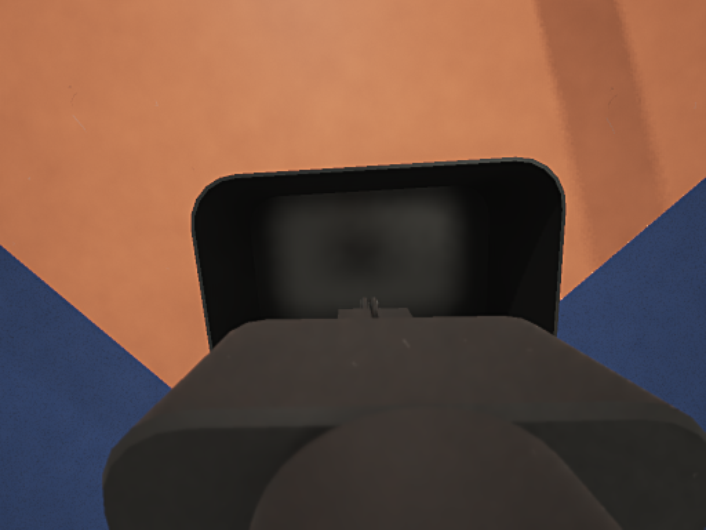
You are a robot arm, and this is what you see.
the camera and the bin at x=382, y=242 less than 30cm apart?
yep

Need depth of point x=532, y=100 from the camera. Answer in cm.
Maybe 21.3cm.

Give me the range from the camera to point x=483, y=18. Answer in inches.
Looks like 8.0in.

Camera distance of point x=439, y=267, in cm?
Maybe 23.2cm.

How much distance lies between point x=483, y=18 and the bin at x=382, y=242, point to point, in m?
0.207m

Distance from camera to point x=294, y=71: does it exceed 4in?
yep

